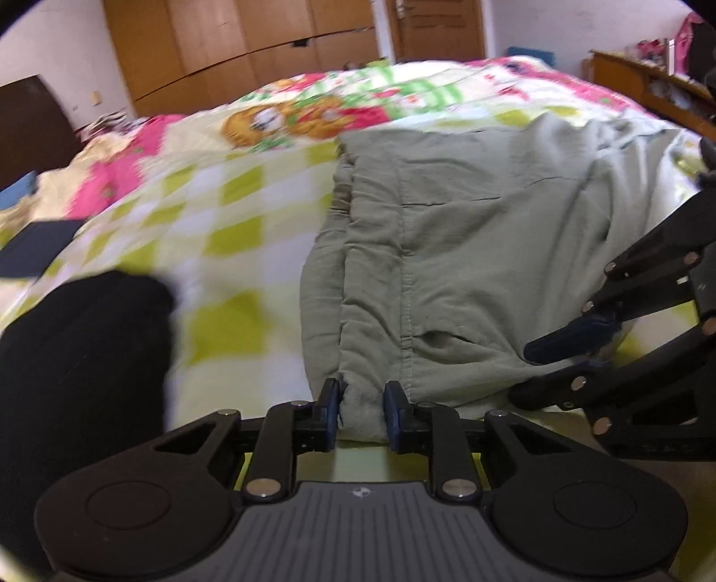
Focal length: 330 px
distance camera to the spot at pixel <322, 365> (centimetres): 15.3
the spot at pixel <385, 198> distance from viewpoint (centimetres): 21.6
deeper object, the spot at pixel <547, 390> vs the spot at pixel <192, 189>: spot at pixel <192, 189>
